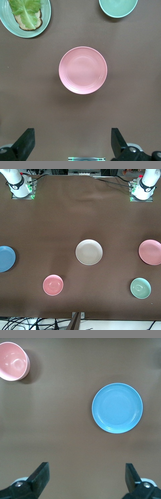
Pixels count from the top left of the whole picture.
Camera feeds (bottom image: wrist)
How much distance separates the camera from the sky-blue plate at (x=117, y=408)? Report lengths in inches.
It's 20.9 inches away.
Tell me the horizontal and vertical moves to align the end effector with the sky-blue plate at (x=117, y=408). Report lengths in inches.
Translate 3.8 inches right and 2.4 inches up.
